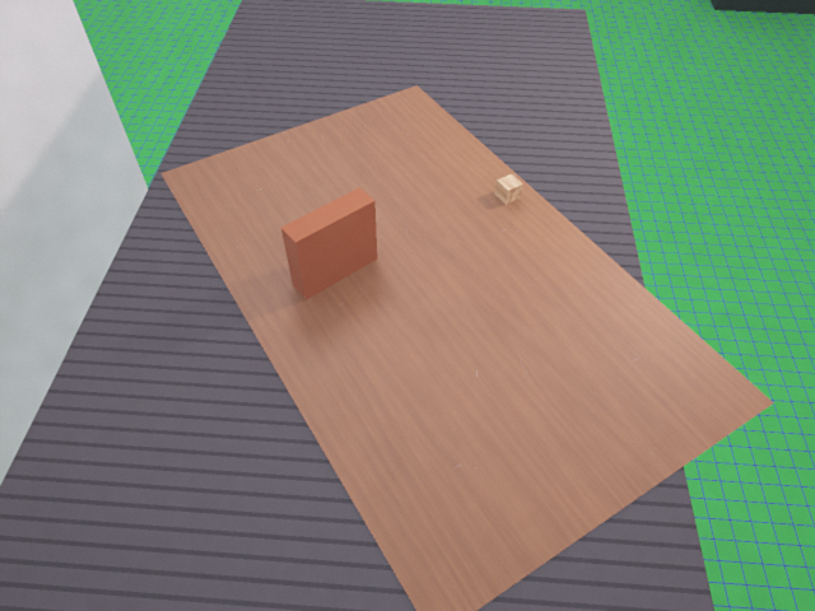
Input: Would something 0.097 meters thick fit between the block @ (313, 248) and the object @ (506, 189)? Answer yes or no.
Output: Yes
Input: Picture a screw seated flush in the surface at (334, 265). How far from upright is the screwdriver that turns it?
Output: 90 deg
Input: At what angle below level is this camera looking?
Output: 51 deg
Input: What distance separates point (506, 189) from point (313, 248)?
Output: 0.229 meters
